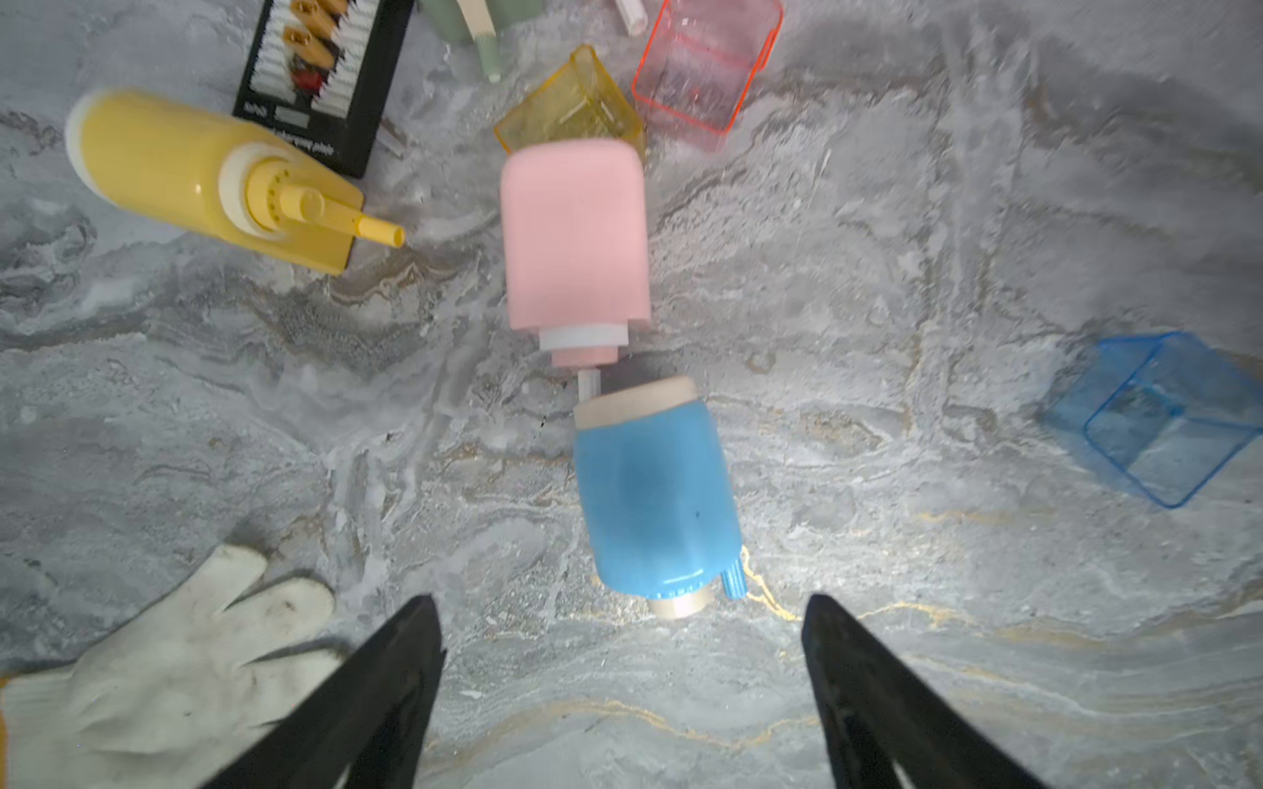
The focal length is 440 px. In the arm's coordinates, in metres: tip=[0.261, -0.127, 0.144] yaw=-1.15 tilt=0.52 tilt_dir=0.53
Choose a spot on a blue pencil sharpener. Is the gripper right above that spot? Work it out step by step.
Blue pencil sharpener: pixel (656, 491)
Going straight down, the gripper lands at: (633, 540)
Offset right in the image: about 0.008 m
Offset up in the image: about 0.015 m
Image right, in the arm's axes = (cos(yaw), sin(yaw)) = (cos(-1.15), sin(-1.15)) = (0.408, -0.913)
Image up, in the arm's axes = (-sin(yaw), cos(yaw)) = (0.913, 0.408)
Move = offset right * image right + offset up * image up = 0.008 * (0.408, -0.913) + 0.015 * (0.913, 0.408) = (0.017, -0.001) m
Target = tip + move = (0.261, -0.127) + (0.017, -0.001) = (0.278, -0.128) m
Distance to move = sqrt(0.017^2 + (-0.001)^2) = 0.017 m
Lined up (within 0.02 m)? 0.017 < 0.02, so yes
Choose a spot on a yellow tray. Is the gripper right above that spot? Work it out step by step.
Yellow tray: pixel (573, 103)
Going straight down, the gripper lands at: (633, 540)
Offset right in the image: about -0.033 m
Offset up in the image: about 0.187 m
Image right, in the arm's axes = (cos(yaw), sin(yaw)) = (cos(-1.15), sin(-1.15)) = (0.408, -0.913)
Image up, in the arm's axes = (-sin(yaw), cos(yaw)) = (0.913, 0.408)
Move = offset right * image right + offset up * image up = -0.033 * (0.408, -0.913) + 0.187 * (0.913, 0.408) = (0.157, 0.106) m
Target = tip + move = (0.261, -0.127) + (0.157, 0.106) = (0.418, -0.021) m
Distance to move = sqrt(0.157^2 + 0.106^2) = 0.189 m
Lined up (within 0.02 m)? 0.189 >= 0.02, so no
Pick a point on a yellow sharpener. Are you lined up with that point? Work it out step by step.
Yellow sharpener: pixel (205, 179)
Going straight down, the gripper lands at: (633, 540)
Offset right in the image: about -0.158 m
Offset up in the image: about 0.121 m
Image right, in the arm's axes = (cos(yaw), sin(yaw)) = (cos(-1.15), sin(-1.15)) = (0.408, -0.913)
Image up, in the arm's axes = (-sin(yaw), cos(yaw)) = (0.913, 0.408)
Move = offset right * image right + offset up * image up = -0.158 * (0.408, -0.913) + 0.121 * (0.913, 0.408) = (0.046, 0.194) m
Target = tip + move = (0.261, -0.127) + (0.046, 0.194) = (0.307, 0.067) m
Distance to move = sqrt(0.046^2 + 0.194^2) = 0.199 m
Lined up (within 0.02 m)? 0.199 >= 0.02, so no
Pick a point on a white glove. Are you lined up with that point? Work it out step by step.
White glove: pixel (156, 669)
Going straight down, the gripper lands at: (633, 540)
Offset right in the image: about -0.269 m
Offset up in the image: about -0.097 m
Image right, in the arm's axes = (cos(yaw), sin(yaw)) = (cos(-1.15), sin(-1.15)) = (0.408, -0.913)
Image up, in the arm's axes = (-sin(yaw), cos(yaw)) = (0.913, 0.408)
Move = offset right * image right + offset up * image up = -0.269 * (0.408, -0.913) + (-0.097) * (0.913, 0.408) = (-0.198, 0.206) m
Target = tip + move = (0.261, -0.127) + (-0.198, 0.206) = (0.063, 0.079) m
Distance to move = sqrt((-0.198)^2 + 0.206^2) = 0.286 m
Lined up (within 0.02 m)? 0.286 >= 0.02, so no
